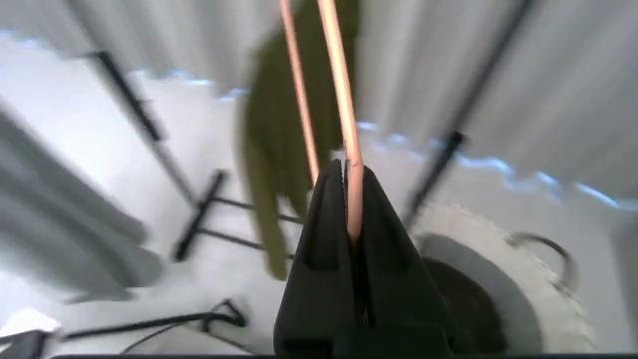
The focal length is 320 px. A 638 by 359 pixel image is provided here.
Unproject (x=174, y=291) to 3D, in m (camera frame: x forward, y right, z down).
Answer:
(1.153, -0.503, 0.411)

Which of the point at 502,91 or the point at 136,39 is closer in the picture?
the point at 502,91

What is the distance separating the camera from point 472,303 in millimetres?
1018

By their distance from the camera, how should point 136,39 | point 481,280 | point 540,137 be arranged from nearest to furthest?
1. point 481,280
2. point 540,137
3. point 136,39

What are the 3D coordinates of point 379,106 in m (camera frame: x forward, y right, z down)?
(1.387, 0.276, -0.307)

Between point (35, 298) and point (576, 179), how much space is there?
81.87 inches

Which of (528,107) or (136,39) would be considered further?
(136,39)

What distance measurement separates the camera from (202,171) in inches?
56.20

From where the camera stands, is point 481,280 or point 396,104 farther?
point 396,104

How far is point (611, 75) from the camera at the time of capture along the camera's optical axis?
91.6 cm

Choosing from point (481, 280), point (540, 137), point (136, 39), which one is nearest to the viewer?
point (481, 280)

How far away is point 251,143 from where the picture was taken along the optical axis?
1.445ft

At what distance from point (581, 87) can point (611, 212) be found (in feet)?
2.287

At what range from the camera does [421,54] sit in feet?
3.534

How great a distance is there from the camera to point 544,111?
1097mm

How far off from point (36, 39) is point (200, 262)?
1794 mm

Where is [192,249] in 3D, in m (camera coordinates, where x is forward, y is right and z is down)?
(1.233, -0.468, 0.277)

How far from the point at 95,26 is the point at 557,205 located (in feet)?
7.627

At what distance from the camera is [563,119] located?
3.578 feet

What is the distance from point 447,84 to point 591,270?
2.972 ft

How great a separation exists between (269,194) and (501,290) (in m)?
0.778

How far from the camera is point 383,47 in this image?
3.744ft

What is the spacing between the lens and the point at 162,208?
132.5 cm
